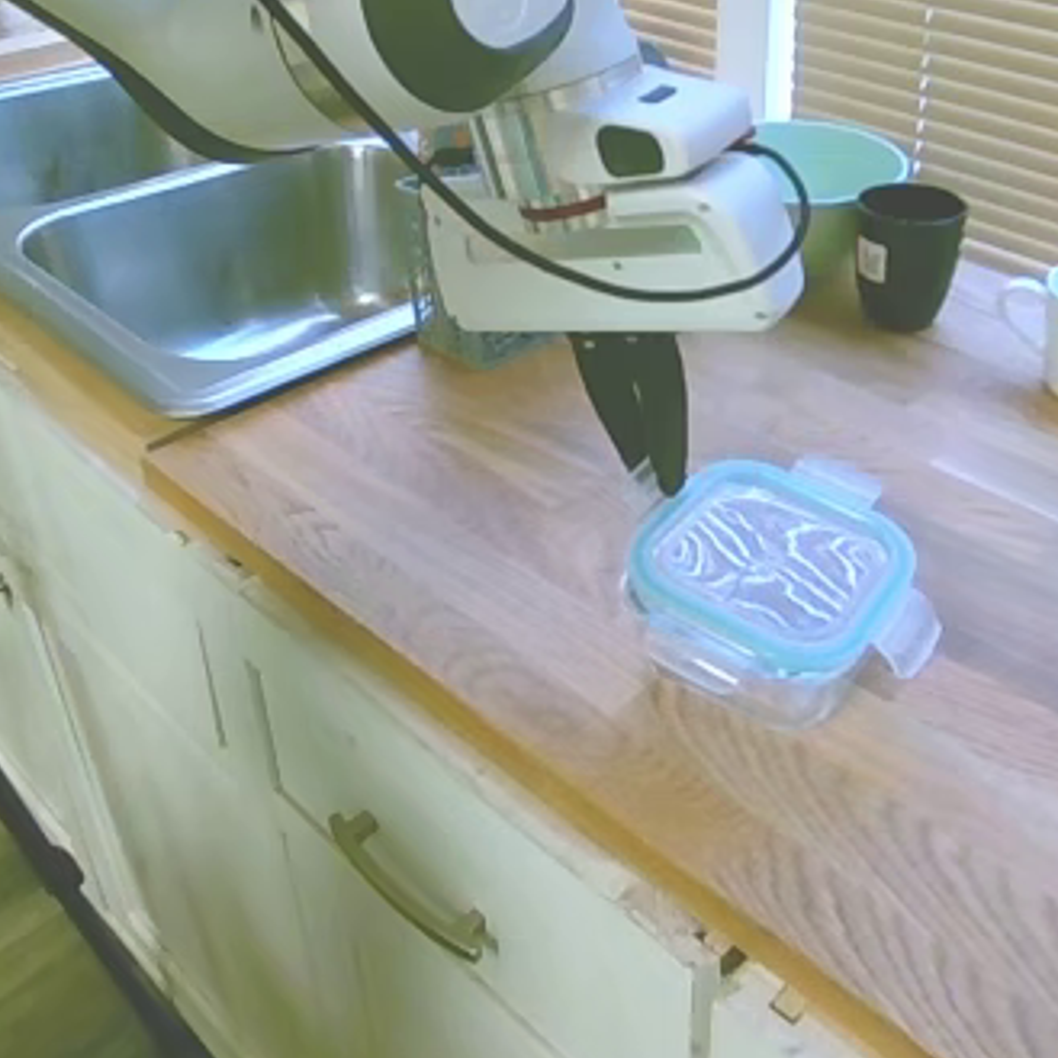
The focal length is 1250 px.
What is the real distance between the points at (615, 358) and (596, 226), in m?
0.077
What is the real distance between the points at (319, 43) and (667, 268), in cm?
18.8
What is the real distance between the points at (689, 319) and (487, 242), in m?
0.120
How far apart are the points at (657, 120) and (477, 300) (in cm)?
16.6
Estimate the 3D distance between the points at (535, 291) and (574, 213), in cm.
6.4
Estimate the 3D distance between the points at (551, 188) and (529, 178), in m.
0.011
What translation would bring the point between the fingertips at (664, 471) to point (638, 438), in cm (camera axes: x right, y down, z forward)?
-1.4, -1.8, -1.4
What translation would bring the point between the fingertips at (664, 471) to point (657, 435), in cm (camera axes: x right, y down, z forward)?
-0.4, -2.0, -2.6
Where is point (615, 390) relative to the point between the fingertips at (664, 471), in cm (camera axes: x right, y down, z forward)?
-2.5, -4.3, -2.6
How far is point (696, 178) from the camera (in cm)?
53.7
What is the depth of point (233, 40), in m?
0.477
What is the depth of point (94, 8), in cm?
47.0
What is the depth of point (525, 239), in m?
0.616
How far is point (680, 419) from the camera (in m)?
0.648
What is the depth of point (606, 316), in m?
0.608
